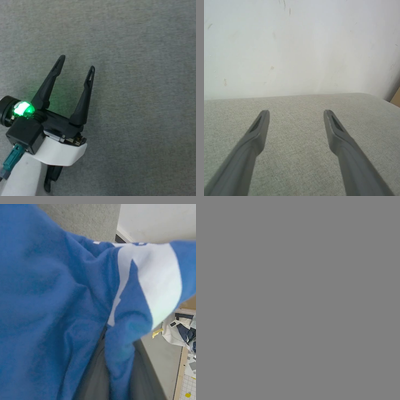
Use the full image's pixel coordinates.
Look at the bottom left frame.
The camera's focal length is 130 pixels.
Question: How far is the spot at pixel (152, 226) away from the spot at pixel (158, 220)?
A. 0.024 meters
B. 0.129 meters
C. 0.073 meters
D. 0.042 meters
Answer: D

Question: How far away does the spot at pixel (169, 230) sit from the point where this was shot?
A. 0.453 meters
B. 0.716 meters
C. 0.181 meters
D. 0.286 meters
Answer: A

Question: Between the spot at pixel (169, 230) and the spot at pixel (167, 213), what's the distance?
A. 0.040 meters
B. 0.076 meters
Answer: B

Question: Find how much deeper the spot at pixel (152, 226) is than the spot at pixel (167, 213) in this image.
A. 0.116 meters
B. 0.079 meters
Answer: B

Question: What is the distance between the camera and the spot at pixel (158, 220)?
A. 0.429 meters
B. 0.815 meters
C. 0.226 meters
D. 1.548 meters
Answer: A

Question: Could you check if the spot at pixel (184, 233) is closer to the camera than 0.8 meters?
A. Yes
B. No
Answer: A

